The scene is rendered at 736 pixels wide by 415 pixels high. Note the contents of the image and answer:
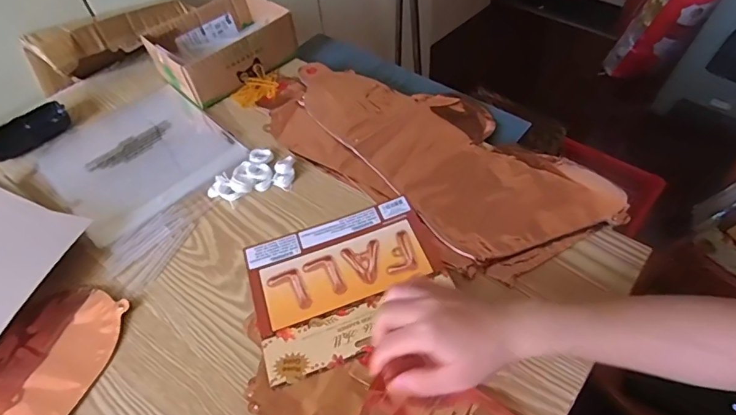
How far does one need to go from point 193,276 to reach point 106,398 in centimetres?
13.2

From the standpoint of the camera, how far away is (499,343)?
0.349m

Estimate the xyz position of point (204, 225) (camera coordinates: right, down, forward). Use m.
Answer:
(-0.188, 0.020, 0.539)

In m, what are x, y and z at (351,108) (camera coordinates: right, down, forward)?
(-0.022, -0.133, 0.630)

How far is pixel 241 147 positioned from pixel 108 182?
166 mm

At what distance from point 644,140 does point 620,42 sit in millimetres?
414

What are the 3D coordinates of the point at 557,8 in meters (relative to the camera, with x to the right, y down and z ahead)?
(1.019, -1.065, 2.492)

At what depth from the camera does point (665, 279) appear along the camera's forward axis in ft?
2.636

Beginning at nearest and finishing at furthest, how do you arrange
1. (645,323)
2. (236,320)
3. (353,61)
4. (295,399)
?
(645,323) → (295,399) → (236,320) → (353,61)

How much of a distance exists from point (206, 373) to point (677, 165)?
2.027 meters

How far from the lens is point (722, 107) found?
1688 millimetres

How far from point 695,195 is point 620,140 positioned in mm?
361

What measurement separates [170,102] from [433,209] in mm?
410

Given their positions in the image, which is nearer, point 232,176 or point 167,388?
point 167,388

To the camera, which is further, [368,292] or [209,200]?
[209,200]

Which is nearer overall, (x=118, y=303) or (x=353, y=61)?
(x=118, y=303)

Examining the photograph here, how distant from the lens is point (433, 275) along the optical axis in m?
0.471

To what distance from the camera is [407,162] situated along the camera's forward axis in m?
0.571

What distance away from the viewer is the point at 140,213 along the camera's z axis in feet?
1.799

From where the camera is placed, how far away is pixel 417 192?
540mm

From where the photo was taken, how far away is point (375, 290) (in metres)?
0.467

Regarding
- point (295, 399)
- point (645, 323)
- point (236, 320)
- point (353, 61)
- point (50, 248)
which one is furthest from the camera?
point (353, 61)

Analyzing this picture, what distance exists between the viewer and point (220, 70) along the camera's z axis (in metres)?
0.656
